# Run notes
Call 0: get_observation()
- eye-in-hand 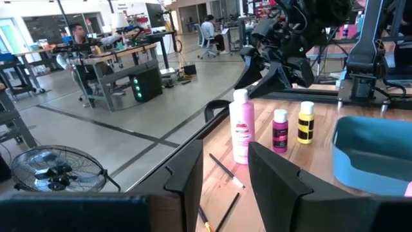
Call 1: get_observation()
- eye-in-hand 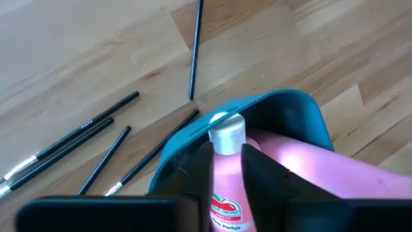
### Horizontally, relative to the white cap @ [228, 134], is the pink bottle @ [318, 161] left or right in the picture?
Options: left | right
right

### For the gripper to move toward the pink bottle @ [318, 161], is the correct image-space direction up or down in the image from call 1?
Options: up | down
down

